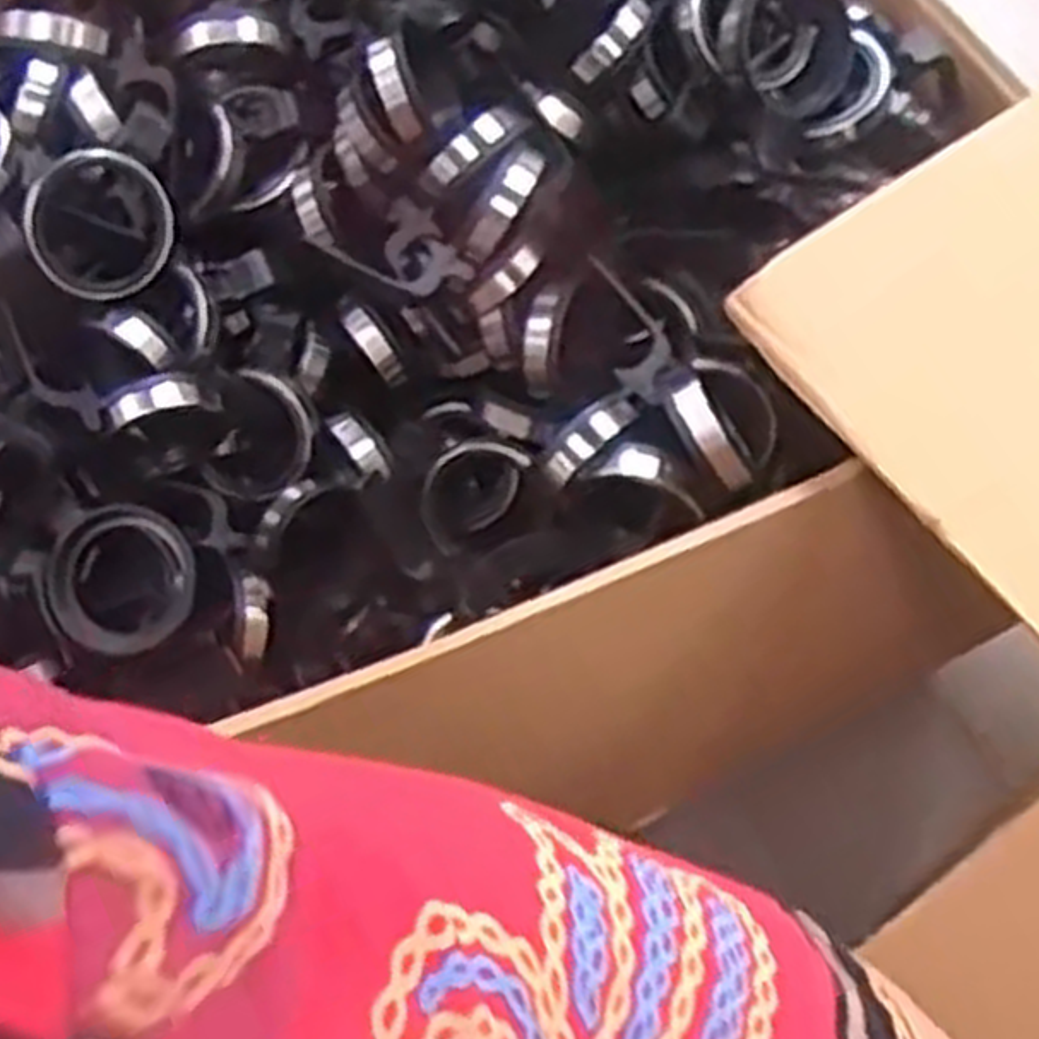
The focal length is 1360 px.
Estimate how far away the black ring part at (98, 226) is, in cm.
65.8
